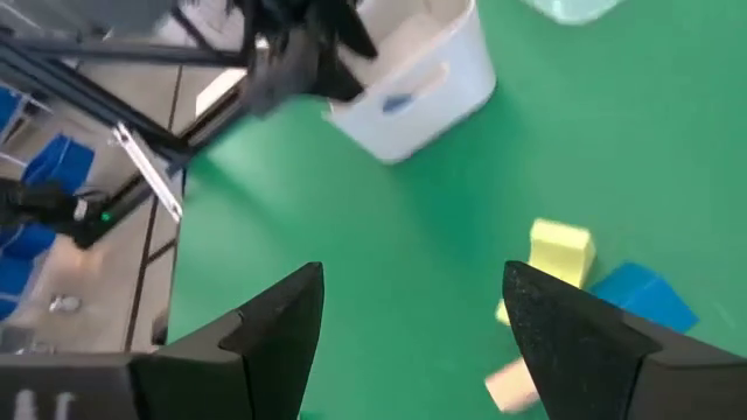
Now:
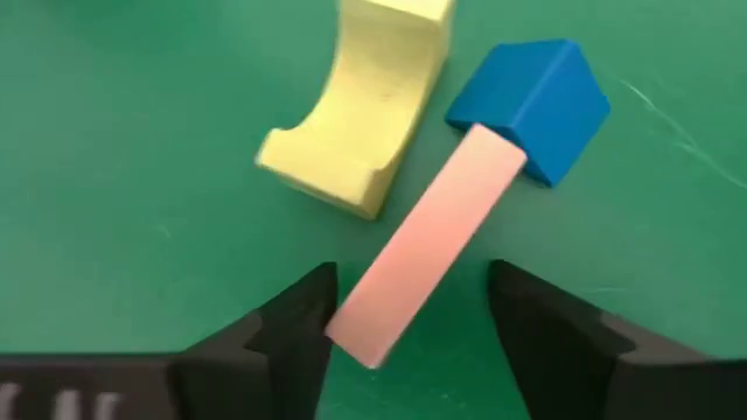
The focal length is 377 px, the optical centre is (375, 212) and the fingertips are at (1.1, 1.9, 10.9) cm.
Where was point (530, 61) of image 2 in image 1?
[636, 279]
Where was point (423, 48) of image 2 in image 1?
[575, 259]
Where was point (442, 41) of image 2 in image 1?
[586, 259]
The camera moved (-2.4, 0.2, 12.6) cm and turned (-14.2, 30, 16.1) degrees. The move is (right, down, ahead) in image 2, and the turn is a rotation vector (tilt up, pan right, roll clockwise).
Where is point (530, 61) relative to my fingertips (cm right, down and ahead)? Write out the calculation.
Match in image 1: (636, 279)
Lens distortion: small
Without the rotation = (636, 279) rotated by (14.2, -30, -16.1) degrees = (402, 144)
Shift in x = 402 - 530 = -128 px
Pixels from centre = 402 - 375 = 27 px
Depth = (focal length * move right - pixels from centre * move ahead) / shift = (377 * (-2.4) - 27 * 12.6) / (-128) = (-904.8 - 340.2) / (-128) = -1245 / (-128) = 9.7 cm
Right of the camera = (x - centre x) * depth / focal length = (530 - 375) * 9.7 / 377 = 4.0 cm
Down from the camera = (y - centre y) * depth / focal length = (61 - 212) * 9.7 / 377 = -3.9 cm
Offset = (right, down, depth) - fingertips = (4.0, -3.9, 9.7) - (1.1, 1.9, 10.9) = (2.9, -5.8, -1.2) cm
Would the fingertips close on that exact spot? no
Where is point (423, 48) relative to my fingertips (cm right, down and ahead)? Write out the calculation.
Match in image 1: (575, 259)
Lens distortion: small
Without the rotation = (575, 259) rotated by (14.2, -30, -16.1) degrees = (356, 139)
Shift in y = 139 - 48 = 91 px
Pixels from centre = 139 - 212 = -73 px
Depth = (focal length * move down - pixels from centre * move ahead) / shift = (377 * 0.2 - (-73) * 12.6) / 91 = (75.4 - (-919.8)) / 91 = 995.2 / 91 = 10.9 cm
Right of the camera = (x - centre x) * depth / focal length = (423 - 375) * 10.9 / 377 = 1.4 cm
Down from the camera = (y - centre y) * depth / focal length = (48 - 212) * 10.9 / 377 = -4.7 cm
Offset = (right, down, depth) - fingertips = (1.4, -4.7, 10.9) - (1.1, 1.9, 10.9) = (0.3, -6.6, 0.0) cm
Would the fingertips close on that exact spot? no
